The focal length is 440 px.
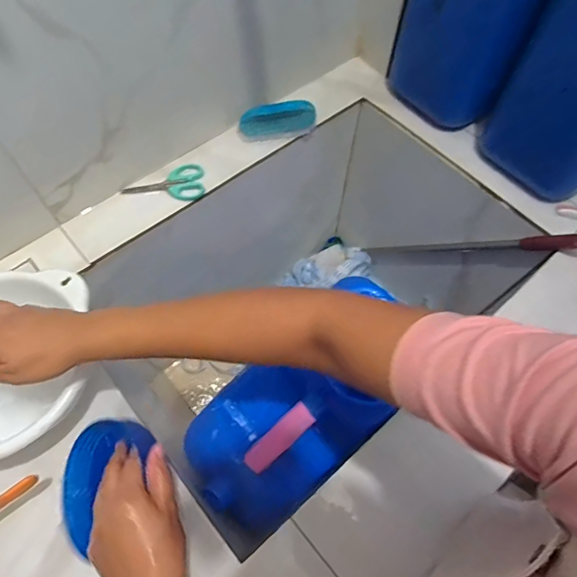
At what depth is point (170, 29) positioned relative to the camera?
0.55 m

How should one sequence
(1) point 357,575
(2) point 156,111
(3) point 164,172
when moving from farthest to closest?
(3) point 164,172
(2) point 156,111
(1) point 357,575

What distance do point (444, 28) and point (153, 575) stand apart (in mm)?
734

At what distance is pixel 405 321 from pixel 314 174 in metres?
0.66

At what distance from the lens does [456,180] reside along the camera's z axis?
0.72 meters

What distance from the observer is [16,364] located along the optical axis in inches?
15.11

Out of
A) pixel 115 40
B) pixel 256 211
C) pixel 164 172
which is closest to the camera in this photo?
pixel 115 40

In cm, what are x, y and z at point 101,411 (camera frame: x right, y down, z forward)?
(-22.0, 14.4, 51.3)

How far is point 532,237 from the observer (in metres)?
0.67

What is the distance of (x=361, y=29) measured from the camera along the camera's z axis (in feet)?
2.39

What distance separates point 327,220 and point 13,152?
640 mm

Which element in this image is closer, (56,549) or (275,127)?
(56,549)

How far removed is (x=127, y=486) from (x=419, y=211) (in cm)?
66.5

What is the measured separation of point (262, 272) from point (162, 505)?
2.354 feet

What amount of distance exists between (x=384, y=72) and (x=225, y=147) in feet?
1.01

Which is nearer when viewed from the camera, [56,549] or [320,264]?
[56,549]

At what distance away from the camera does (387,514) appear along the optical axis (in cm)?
46.6

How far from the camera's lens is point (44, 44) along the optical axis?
447 millimetres

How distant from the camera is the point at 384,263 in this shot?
38.56 inches

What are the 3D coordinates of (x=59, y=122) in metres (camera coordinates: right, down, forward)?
(-0.271, -0.196, 0.516)

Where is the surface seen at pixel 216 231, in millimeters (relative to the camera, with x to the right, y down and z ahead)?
(-160, -128, 971)

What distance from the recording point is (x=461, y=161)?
70.5cm

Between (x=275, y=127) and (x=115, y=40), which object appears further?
(x=275, y=127)
